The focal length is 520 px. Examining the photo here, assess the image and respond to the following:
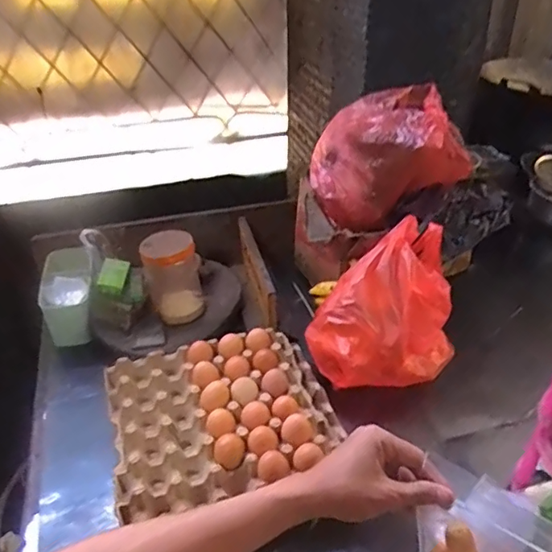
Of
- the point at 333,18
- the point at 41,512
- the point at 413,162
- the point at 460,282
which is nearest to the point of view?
the point at 41,512

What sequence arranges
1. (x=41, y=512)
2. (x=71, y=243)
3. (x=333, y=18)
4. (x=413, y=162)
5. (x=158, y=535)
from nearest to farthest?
(x=158, y=535) → (x=41, y=512) → (x=413, y=162) → (x=71, y=243) → (x=333, y=18)

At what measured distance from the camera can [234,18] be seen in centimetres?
153.0

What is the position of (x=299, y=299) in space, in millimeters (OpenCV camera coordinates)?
(51, 51, 1106)

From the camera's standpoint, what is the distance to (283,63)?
1609mm

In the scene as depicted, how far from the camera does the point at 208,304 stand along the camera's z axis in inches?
38.85

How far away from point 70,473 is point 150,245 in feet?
1.261

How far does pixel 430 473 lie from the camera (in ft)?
1.578

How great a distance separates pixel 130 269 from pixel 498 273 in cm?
91.5

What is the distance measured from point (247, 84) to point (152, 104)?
301 millimetres

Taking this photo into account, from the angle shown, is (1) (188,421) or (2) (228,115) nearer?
(1) (188,421)

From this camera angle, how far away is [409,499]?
1.538 feet

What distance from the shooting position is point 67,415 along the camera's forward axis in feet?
2.805

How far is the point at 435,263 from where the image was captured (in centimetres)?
87.7

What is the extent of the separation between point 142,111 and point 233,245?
0.632 meters

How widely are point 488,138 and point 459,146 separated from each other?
58.5 centimetres

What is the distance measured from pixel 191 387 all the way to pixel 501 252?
3.009ft

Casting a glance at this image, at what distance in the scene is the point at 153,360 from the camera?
2.814 ft

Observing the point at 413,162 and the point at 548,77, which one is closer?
the point at 413,162

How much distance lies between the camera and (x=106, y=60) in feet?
4.834

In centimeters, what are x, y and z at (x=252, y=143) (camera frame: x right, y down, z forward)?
(-8.2, -45.8, 178.9)

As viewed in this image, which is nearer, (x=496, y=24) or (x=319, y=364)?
(x=319, y=364)

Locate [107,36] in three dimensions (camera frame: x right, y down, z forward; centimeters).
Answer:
(-46.9, -66.6, 143.9)
